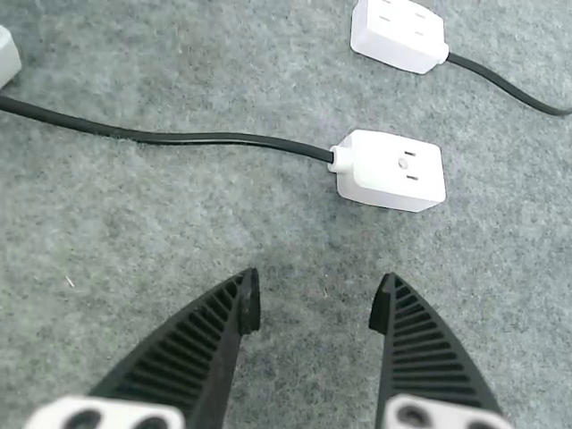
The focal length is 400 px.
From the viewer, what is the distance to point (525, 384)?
200 millimetres

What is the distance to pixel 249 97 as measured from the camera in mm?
187

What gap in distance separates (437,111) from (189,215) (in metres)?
0.155

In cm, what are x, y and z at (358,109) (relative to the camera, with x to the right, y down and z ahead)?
(3.3, -5.5, 21.0)

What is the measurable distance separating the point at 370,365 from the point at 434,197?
0.261 ft

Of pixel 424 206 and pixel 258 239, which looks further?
pixel 424 206

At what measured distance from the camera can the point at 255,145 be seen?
0.576 feet

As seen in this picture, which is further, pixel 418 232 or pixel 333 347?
pixel 418 232

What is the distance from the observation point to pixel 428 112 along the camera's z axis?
0.752 feet

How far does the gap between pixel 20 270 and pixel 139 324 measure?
0.043 m

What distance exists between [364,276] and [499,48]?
0.640ft

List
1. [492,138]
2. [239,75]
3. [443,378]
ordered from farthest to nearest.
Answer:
[492,138], [239,75], [443,378]

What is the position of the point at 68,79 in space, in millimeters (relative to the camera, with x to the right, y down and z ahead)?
(-89, -54, 159)

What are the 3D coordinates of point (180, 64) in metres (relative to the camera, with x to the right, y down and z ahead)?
(-0.050, -0.067, 0.179)

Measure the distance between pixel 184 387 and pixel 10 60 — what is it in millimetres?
140

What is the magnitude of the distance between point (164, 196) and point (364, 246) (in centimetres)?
9.1

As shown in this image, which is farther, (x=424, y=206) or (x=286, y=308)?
(x=424, y=206)

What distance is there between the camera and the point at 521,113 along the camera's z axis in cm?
26.0

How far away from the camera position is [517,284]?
8.52 inches

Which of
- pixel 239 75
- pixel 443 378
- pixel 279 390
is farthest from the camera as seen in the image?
pixel 239 75

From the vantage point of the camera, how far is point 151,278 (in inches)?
5.92

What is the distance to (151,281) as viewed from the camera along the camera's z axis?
0.492ft

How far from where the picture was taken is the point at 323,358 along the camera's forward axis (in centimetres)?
16.5
